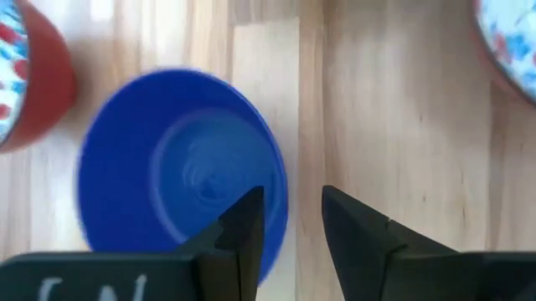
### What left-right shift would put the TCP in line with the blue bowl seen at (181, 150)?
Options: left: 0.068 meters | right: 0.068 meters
left: 0.068 meters

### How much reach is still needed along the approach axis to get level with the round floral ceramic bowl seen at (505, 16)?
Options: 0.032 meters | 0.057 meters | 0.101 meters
0.032 meters

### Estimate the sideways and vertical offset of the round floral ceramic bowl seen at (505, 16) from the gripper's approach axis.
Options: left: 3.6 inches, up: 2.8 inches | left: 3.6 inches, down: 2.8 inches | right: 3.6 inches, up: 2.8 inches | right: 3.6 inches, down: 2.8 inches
right: 3.6 inches, up: 2.8 inches

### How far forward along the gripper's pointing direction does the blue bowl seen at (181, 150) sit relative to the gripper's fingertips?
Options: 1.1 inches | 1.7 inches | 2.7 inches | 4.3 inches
2.7 inches

